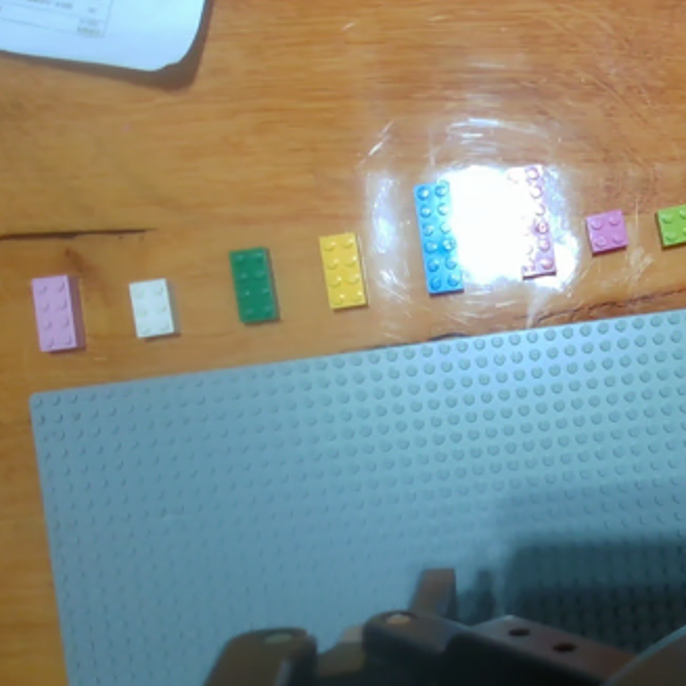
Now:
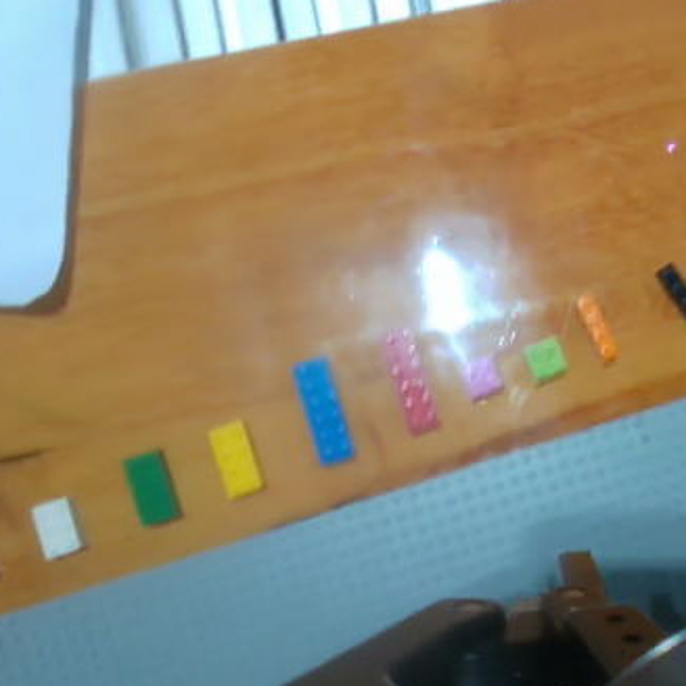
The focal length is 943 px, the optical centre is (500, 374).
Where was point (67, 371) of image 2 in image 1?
[185, 152]
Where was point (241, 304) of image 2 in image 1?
[372, 113]
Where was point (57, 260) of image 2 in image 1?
[192, 33]
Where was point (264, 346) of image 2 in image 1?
[388, 161]
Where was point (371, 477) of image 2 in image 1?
[475, 316]
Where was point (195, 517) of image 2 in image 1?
[291, 323]
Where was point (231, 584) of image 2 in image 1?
[316, 398]
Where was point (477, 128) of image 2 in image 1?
out of view
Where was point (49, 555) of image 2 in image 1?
[140, 334]
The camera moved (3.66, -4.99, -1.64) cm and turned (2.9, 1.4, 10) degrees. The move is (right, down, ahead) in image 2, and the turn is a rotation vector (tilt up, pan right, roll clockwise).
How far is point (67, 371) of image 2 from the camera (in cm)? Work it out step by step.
Match in image 1: (185, 152)
Lens distortion: small
Without the rotation = (185, 152) rotated by (-2.9, -1.4, -10) degrees = (133, 260)
Disparity in y = 260 - 371 = -111 px
Pixels from centre = 260 - 374 = -114 px
Depth = (focal length · move down - pixels from centre · move ahead) / disparity = (943 · (-4.99) - (-114) · (-1.64)) / (-111) = (-4705.57 - 186.96) / (-111) = -4892.53 / (-111) = 44.1 cm
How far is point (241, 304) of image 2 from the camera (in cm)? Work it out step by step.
Match in image 1: (372, 113)
Lens distortion: small
Without the rotation = (372, 113) rotated by (-2.9, -1.4, -10) degrees = (311, 190)
Disparity in y = 190 - 304 = -114 px
Pixels from centre = 190 - 374 = -184 px
Depth = (focal length · move down - pixels from centre · move ahead) / disparity = (943 · (-4.99) - (-184) · (-1.64)) / (-114) = (-4705.57 - 301.76) / (-114) = -5007.33 / (-114) = 43.9 cm
